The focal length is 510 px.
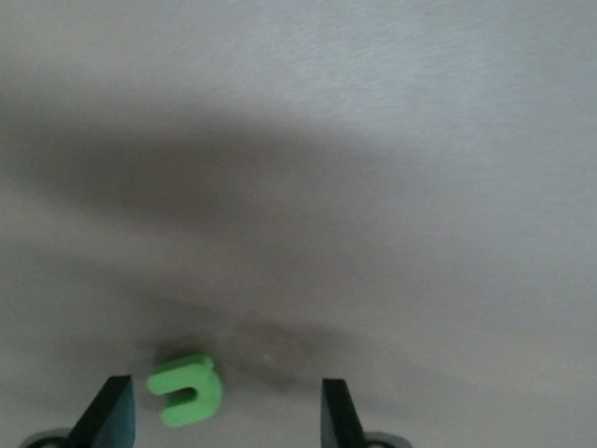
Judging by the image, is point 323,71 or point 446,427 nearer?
point 323,71

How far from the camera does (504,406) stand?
0.656ft

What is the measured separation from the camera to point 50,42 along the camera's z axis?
0.165 m

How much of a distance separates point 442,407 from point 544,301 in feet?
0.182

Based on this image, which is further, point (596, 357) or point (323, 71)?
point (596, 357)

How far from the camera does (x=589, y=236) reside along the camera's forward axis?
0.611 feet

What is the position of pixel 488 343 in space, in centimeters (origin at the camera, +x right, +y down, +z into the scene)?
(7.0, 4.4, 19.4)

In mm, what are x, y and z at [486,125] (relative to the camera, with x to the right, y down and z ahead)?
(63, -33, 176)

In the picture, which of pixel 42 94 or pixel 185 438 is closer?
pixel 42 94

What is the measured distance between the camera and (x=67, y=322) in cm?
18.8

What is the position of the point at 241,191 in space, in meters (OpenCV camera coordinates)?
(-0.020, -0.011, 0.179)

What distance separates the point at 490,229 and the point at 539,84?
0.051 meters

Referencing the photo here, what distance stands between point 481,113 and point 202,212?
0.333 ft

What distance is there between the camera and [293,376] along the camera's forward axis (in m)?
0.195

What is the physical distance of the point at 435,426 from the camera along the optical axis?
20.1 cm

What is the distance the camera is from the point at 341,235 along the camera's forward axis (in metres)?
0.183

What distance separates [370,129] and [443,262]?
0.055m

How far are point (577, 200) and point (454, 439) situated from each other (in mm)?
101

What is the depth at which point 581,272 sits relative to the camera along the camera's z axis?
0.189 meters

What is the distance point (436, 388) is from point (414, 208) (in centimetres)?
7.0

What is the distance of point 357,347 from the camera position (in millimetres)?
193
